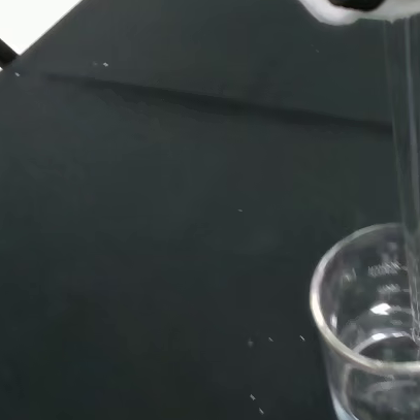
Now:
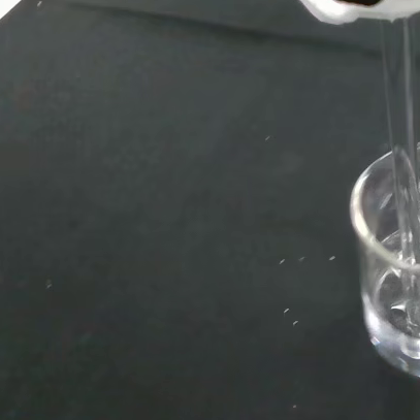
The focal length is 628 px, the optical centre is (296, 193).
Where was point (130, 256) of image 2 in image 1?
[91, 339]
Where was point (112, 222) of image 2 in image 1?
[75, 302]
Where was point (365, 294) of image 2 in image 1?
[331, 383]
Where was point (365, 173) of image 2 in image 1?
[327, 257]
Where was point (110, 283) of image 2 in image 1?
[69, 368]
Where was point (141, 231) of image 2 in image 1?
[104, 311]
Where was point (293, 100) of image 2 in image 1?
[266, 171]
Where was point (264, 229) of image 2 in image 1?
[232, 308]
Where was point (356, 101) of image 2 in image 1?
[329, 172]
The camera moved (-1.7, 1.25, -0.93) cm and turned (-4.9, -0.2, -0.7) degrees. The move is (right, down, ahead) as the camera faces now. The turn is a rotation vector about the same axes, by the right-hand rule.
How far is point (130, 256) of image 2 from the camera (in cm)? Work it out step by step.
Same point in image 1: (91, 339)
Lens distortion: small
With the camera's turn undone = (91, 339) rotated by (4.9, 0.2, 0.7) degrees = (95, 281)
Shift in x = 95 - 130 = -35 px
Pixels from centre = 95 - 296 = -201 px
Depth = (focal length · move right - pixels from centre · move ahead) / shift = (628 · (-1.7) - (-201) · (-0.93)) / (-35) = (-1067.6 - 186.93) / (-35) = -1254.53 / (-35) = 35.8 cm
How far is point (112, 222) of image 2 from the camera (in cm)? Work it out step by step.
Same point in image 1: (75, 302)
Lens distortion: small
With the camera's turn undone = (75, 302) rotated by (4.9, 0.2, 0.7) degrees = (79, 245)
Shift in x = 79 - 112 = -33 px
Pixels from centre = 79 - 296 = -217 px
Depth = (focal length · move right - pixels from centre · move ahead) / shift = (628 · (-1.7) - (-217) · (-0.93)) / (-33) = (-1067.6 - 201.81) / (-33) = -1269.41 / (-33) = 38.5 cm
